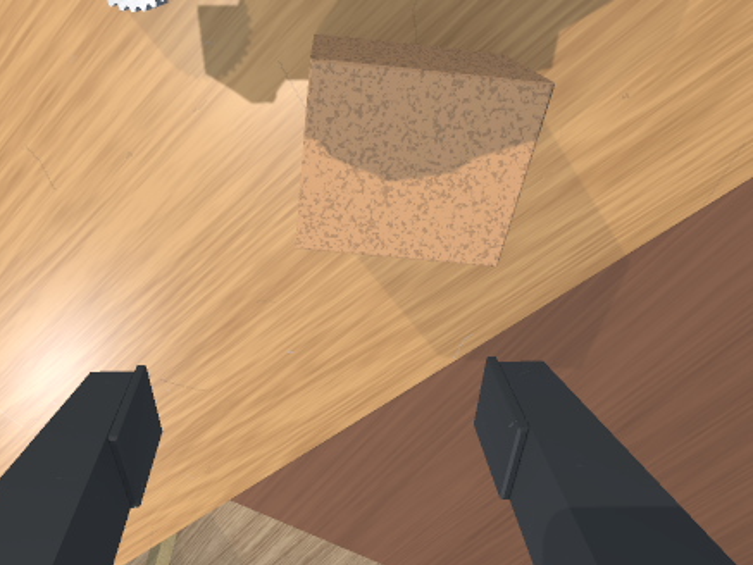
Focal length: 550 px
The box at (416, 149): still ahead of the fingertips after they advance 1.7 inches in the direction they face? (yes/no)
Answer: Yes
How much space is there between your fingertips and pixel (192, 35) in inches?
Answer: 7.0
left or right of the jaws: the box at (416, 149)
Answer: right
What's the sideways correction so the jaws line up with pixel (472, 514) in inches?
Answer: 4.3 right
